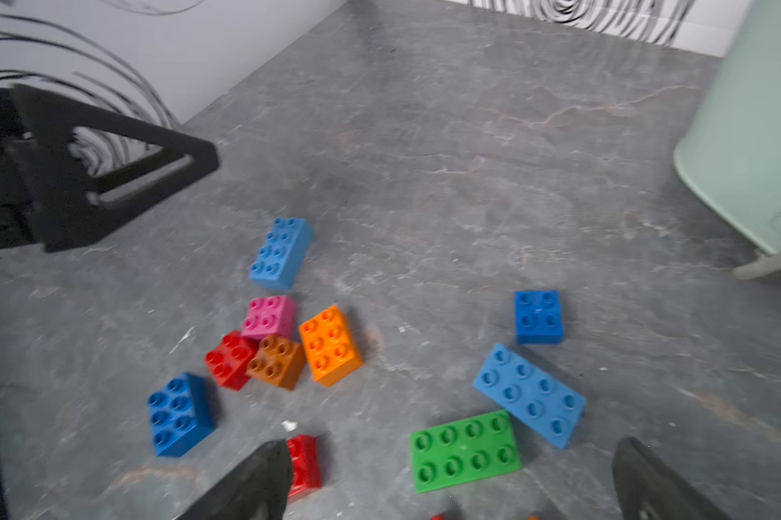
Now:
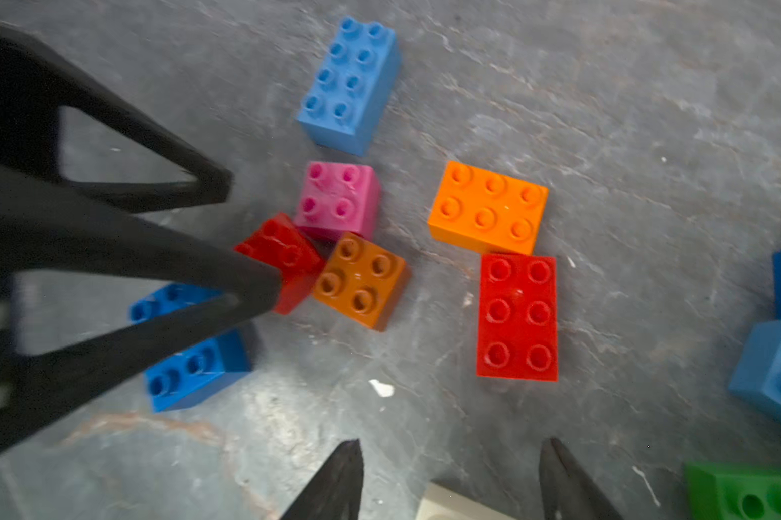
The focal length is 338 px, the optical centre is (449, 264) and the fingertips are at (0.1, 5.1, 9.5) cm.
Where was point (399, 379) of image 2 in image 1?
[300, 418]
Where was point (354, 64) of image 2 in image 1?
[279, 242]
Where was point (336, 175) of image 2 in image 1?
[264, 303]
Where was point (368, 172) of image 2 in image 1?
[283, 298]
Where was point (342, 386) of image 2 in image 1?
[266, 429]
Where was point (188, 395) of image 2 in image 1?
[175, 444]
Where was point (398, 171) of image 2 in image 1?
[307, 294]
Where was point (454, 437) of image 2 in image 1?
[329, 448]
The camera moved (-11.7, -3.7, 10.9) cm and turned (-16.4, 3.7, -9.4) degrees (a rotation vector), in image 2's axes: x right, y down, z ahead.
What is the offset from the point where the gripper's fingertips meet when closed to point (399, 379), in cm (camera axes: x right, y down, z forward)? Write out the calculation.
Match in image 1: (300, 418)
Lens distortion: small
Without the rotation = (300, 418) rotated by (16.4, -3.7, 9.4) degrees = (271, 289)
Disparity in x = 271 - 399 = -128 px
Pixels from centre = 271 - 449 = -178 px
Depth = (focal length * move right - pixels from centre * move ahead) / disparity = (338 * (-11.7) - (-178) * 10.9) / (-128) = (-3954.6 - (-1940.2)) / (-128) = -2014.4 / (-128) = 15.7 cm
Right of the camera ~ -2.3 cm
Down from the camera ~ 5.0 cm
Offset = (right, down, depth) - fingertips = (-2.3, 5.0, 15.7) - (0.1, 5.1, 9.5) = (-2.4, -0.1, 6.2) cm
Between the fingers? no
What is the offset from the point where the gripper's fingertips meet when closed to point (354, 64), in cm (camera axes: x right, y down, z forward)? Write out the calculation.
Match in image 1: (279, 242)
Lens distortion: small
Without the rotation = (279, 242) rotated by (16.4, -3.7, 9.4) degrees = (251, 104)
Disparity in x = 251 - 354 = -103 px
Pixels from centre = 251 - 449 = -198 px
Depth = (focal length * move right - pixels from centre * move ahead) / disparity = (338 * (-11.7) - (-198) * 10.9) / (-103) = (-3954.6 - (-2158.2)) / (-103) = -1796.4 / (-103) = 17.4 cm
Right of the camera ~ -4.9 cm
Down from the camera ~ -9.6 cm
Offset = (right, down, depth) - fingertips = (-4.9, -9.6, 17.4) - (0.1, 5.1, 9.5) = (-5.0, -14.7, 7.9) cm
Between the fingers? no
